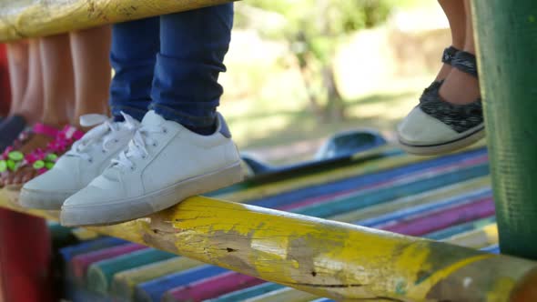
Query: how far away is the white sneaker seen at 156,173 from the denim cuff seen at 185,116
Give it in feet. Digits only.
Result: 0.3
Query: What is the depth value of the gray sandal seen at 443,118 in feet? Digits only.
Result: 4.2
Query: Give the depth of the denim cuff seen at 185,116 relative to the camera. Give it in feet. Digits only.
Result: 4.7
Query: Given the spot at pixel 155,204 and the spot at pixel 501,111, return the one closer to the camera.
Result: spot at pixel 501,111
